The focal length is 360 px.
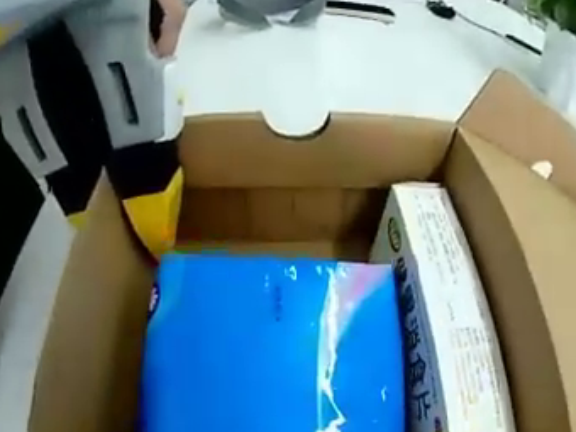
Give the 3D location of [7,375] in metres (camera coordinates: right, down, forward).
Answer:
(-0.177, 0.091, 0.157)

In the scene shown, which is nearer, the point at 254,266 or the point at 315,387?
the point at 315,387

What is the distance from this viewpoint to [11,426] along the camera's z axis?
0.133 m

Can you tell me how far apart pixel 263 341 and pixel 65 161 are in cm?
9.9

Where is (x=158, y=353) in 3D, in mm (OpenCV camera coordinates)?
(-44, 45, 108)

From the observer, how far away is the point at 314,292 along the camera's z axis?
0.421 feet

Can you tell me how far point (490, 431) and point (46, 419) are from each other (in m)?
0.143

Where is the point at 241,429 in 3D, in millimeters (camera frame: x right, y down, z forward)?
(-14, 65, 95)

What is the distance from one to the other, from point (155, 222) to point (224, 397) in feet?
0.242

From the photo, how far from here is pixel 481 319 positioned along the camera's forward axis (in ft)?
0.391

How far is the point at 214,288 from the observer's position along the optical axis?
0.410ft

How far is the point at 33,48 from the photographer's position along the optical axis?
8.5cm

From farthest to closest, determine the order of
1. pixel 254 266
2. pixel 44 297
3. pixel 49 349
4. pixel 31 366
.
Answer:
1. pixel 44 297
2. pixel 31 366
3. pixel 254 266
4. pixel 49 349

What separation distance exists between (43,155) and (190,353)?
3.71 inches

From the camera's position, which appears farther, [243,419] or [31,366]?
[31,366]

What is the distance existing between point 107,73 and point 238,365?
0.105m

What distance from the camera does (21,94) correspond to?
9.3 centimetres

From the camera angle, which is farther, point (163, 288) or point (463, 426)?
point (163, 288)

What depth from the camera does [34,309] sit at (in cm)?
19.7

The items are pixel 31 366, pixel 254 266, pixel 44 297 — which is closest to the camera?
pixel 254 266

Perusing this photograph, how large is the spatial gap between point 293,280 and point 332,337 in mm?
26

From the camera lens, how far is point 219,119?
15.3 cm

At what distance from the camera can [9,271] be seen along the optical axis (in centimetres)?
20.9
